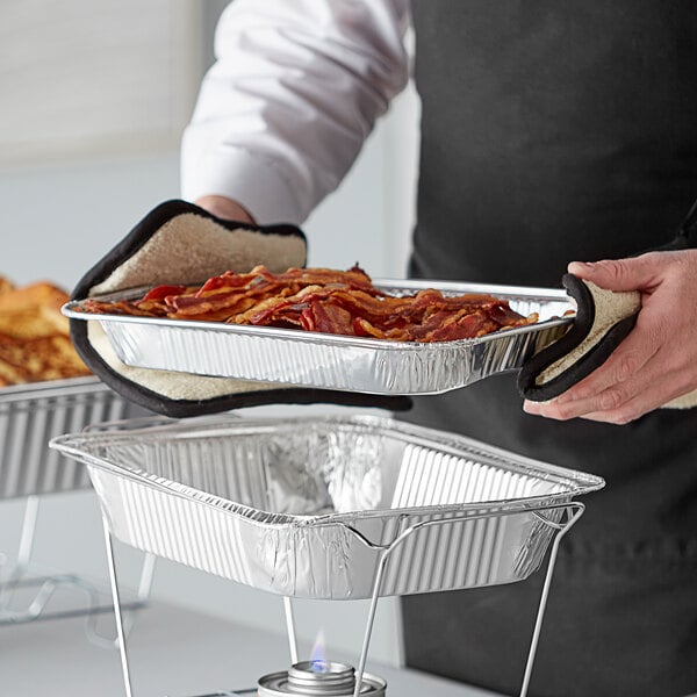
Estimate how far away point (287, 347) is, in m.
2.351
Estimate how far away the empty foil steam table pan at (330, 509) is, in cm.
233.3
